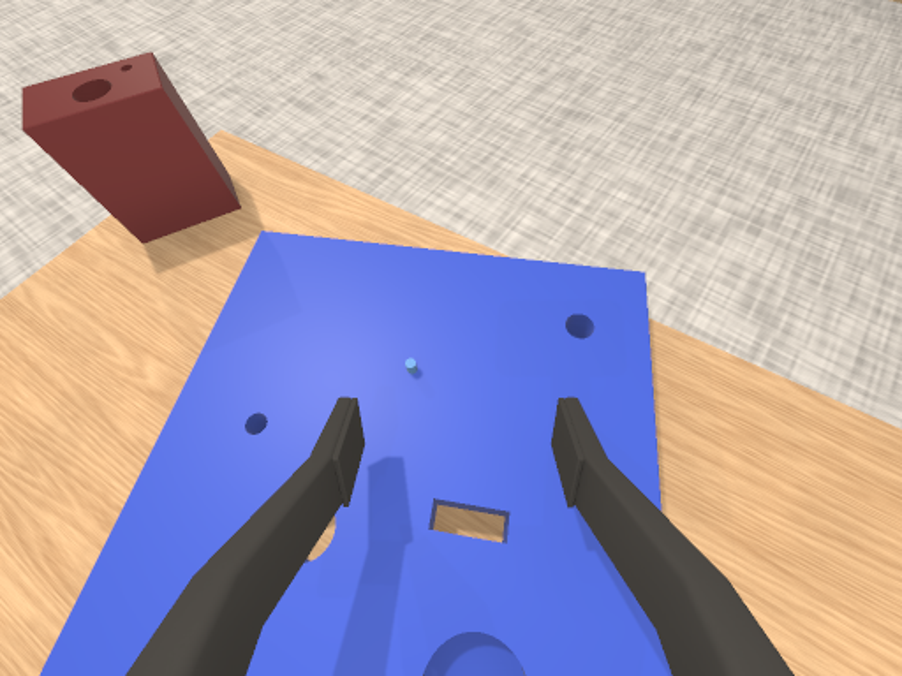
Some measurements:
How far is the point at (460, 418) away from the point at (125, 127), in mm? 221 mm.
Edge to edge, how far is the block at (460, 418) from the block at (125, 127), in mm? 53 mm.
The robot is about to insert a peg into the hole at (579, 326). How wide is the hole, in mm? 14 mm.
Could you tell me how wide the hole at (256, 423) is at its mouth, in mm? 10 mm.
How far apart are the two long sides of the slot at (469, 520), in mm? 11 mm.
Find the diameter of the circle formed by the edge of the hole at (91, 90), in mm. 19 mm.
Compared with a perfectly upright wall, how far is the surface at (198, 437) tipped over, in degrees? 90°.
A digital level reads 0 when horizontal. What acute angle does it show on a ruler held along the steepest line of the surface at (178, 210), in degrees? 90°.
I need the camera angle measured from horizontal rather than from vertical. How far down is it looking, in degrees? 62°.
